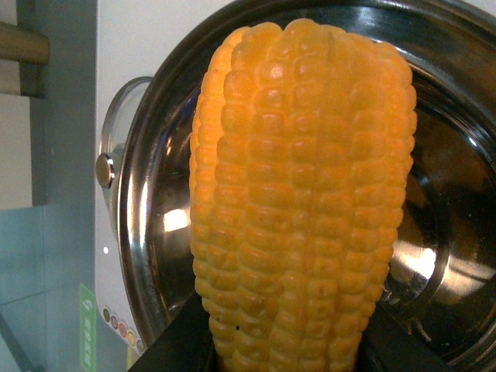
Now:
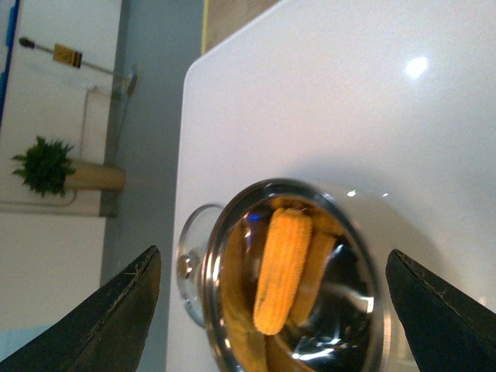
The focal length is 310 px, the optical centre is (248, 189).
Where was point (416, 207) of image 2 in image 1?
out of view
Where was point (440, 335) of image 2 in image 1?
on the gripper
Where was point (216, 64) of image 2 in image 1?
out of view
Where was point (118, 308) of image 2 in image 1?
on the gripper
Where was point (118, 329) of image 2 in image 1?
on the gripper
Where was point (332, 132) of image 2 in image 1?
out of view
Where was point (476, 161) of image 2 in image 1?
out of view
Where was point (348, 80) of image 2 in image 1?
out of view
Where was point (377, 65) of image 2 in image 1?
out of view
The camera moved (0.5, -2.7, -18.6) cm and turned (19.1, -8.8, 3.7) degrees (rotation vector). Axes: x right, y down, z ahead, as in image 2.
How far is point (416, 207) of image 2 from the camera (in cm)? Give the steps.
Match in image 1: out of view, so can't triangulate
Depth ~ 34.8 cm
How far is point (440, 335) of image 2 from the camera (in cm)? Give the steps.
Match in image 1: it moves with the camera, so can't triangulate
Depth ~ 7.7 cm
